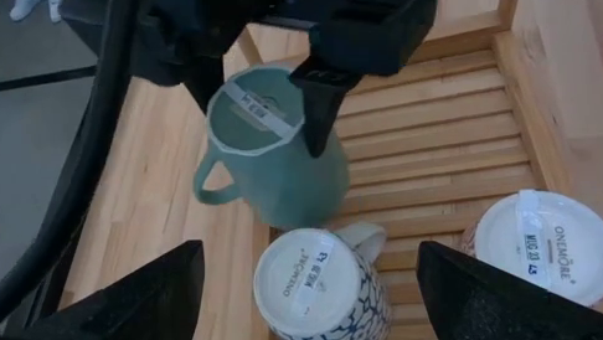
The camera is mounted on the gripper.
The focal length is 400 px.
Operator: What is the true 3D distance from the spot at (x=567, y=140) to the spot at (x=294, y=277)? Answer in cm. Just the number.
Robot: 27
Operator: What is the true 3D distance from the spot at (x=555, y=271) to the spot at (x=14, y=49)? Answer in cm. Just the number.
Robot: 299
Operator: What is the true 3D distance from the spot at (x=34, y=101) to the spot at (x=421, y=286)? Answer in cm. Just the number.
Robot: 245
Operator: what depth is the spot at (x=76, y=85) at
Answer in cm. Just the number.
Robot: 202
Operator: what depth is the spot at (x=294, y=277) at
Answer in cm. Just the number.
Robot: 24
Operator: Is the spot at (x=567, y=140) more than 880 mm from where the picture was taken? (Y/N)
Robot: N.
